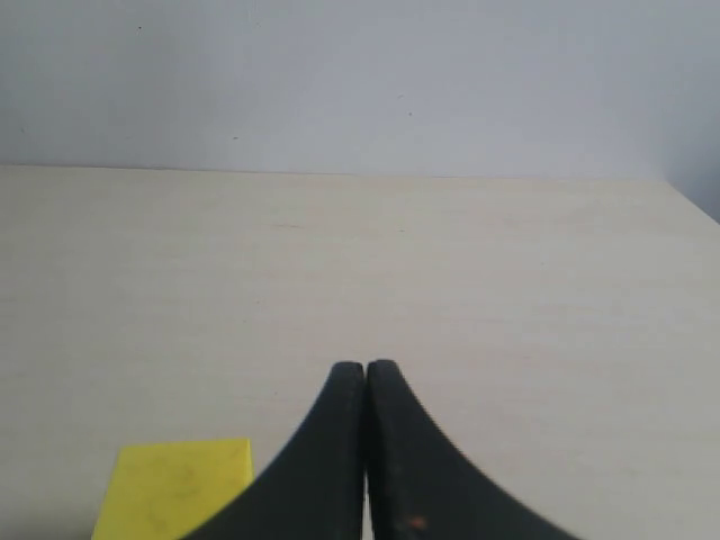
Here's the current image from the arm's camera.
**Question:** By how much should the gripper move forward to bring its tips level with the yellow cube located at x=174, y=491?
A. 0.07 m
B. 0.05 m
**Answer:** A

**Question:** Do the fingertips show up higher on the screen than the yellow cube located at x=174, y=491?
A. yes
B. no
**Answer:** A

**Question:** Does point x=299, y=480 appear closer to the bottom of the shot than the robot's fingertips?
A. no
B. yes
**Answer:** B

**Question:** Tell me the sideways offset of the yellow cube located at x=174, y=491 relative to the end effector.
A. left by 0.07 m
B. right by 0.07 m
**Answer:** A

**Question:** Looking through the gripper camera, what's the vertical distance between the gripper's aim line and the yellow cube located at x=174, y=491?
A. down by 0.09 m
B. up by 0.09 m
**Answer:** A

